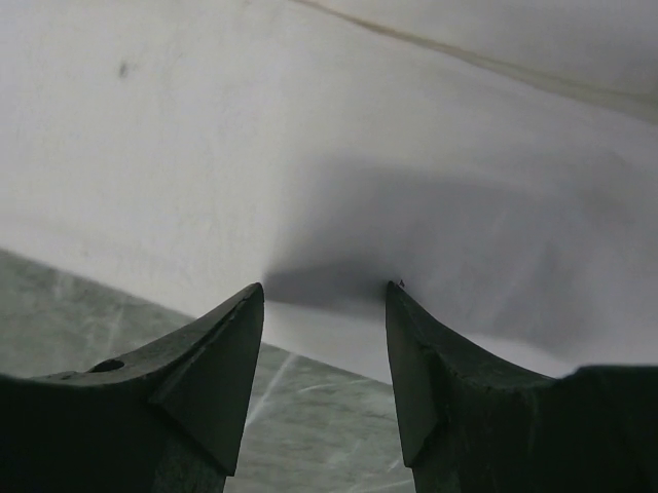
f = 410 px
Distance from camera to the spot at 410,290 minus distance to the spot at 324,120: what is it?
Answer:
2.9 centimeters
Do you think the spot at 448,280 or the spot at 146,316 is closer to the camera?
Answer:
the spot at 448,280
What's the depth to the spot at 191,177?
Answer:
13.8 centimeters
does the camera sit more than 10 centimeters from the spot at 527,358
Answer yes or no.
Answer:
yes
